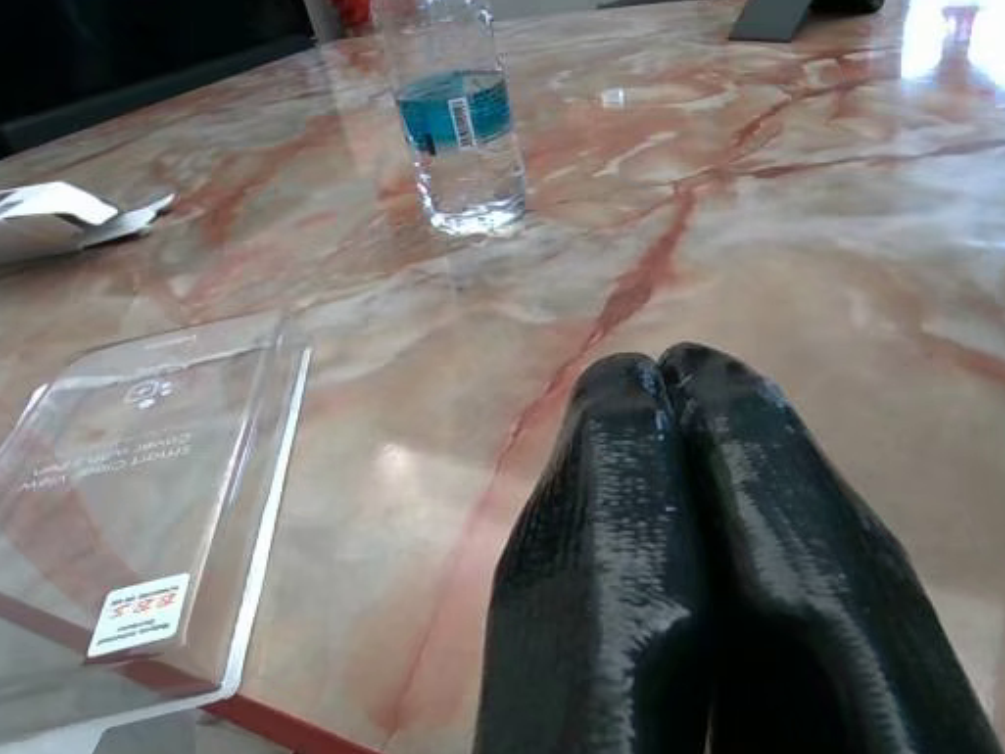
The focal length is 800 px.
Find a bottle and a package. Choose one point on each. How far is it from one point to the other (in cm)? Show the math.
Bottle: pixel (445, 73), depth ≈ 33.5 cm
Package: pixel (120, 518), depth ≈ 24.0 cm
Offset in the image plane ≈ 19.7 cm
Depth offset = 33.5 - 24.0 = 9.5 cm
Straight-line distance = √(offset in the image plane² + depth offset²) = √(19.7² + 9.5²) = 21.9 cm
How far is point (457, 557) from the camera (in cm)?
20.5
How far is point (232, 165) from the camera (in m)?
0.573
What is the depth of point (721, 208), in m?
0.362
